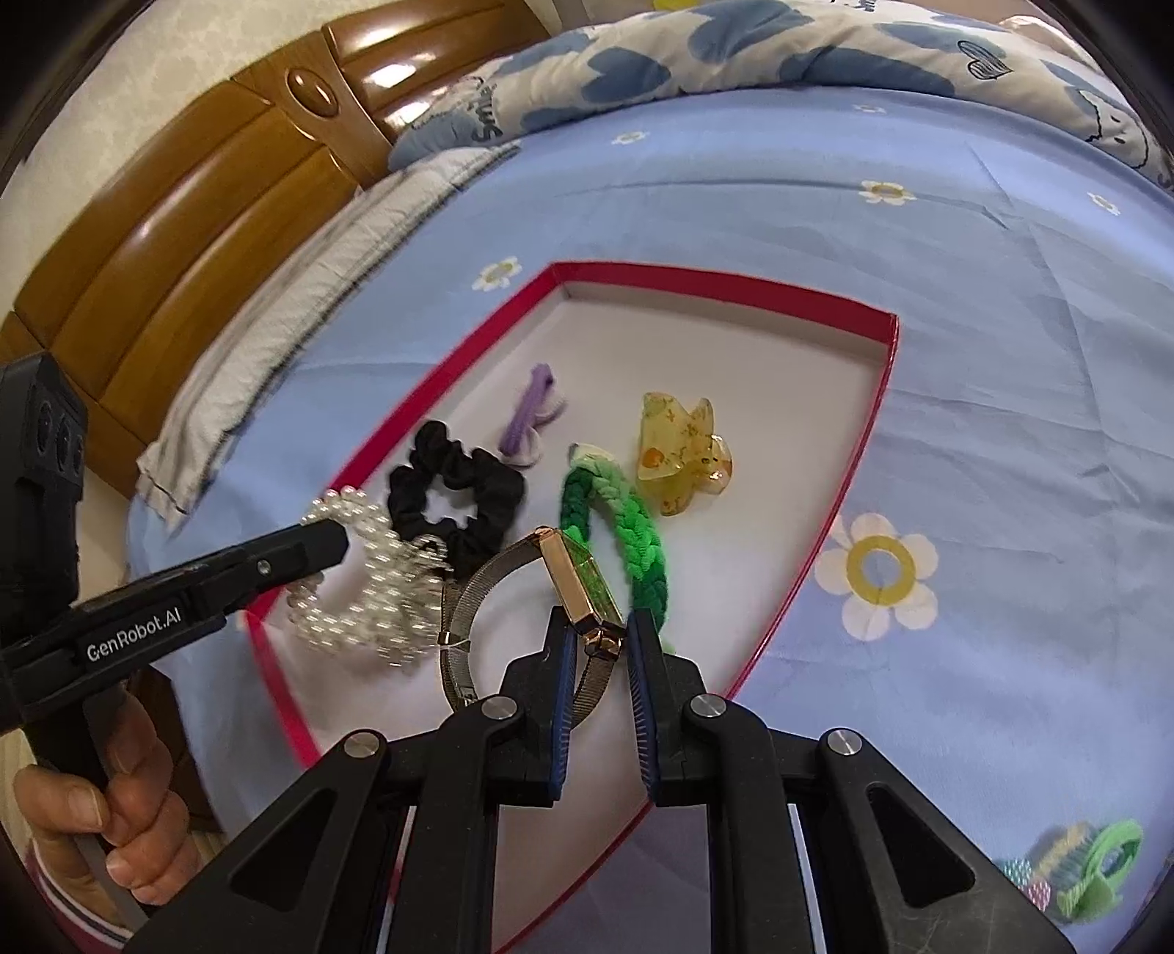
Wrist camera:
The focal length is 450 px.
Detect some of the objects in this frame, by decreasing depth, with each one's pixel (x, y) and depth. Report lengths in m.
purple hair clip: [519, 443], 0.200 m
white red-rimmed box: [795, 379], 0.182 m
black scrunchie: [499, 490], 0.181 m
green braided headband: [593, 476], 0.173 m
pearl bracelet: [396, 614], 0.157 m
yellow hair claw clip: [681, 454], 0.156 m

